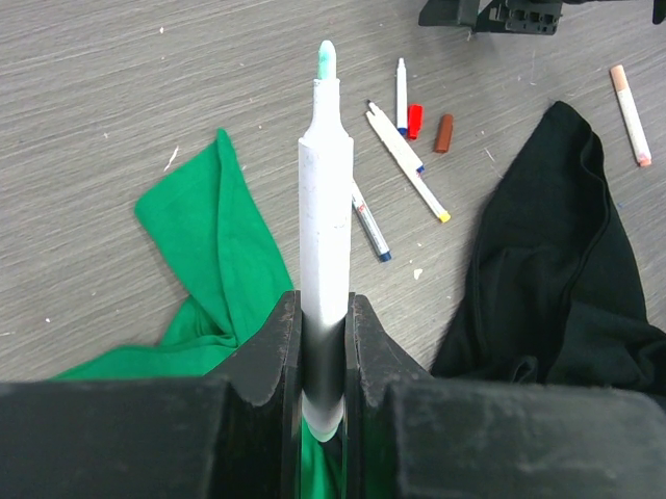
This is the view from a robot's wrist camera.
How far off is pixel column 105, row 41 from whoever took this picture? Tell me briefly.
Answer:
Close to 38.4 centimeters.
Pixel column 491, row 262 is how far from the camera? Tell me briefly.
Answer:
About 42.0 centimeters from the camera.
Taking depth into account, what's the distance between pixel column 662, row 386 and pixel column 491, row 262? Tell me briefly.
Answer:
Best guess: 17.1 centimeters.
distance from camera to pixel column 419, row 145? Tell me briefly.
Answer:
It's about 44.5 centimeters away.
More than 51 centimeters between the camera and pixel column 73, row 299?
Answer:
no
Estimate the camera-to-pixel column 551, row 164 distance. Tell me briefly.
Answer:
About 47.1 centimeters.
